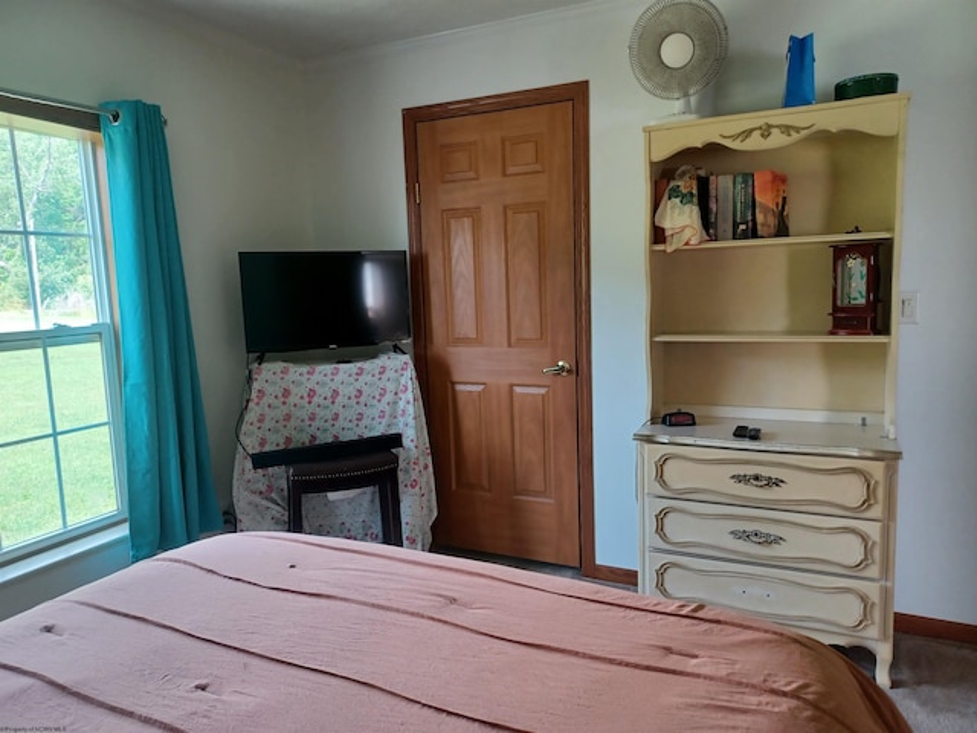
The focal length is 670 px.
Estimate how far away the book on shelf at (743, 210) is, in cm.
235.7
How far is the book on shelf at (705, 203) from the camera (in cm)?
239.5
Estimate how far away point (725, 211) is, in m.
2.383
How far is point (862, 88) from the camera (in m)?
2.127
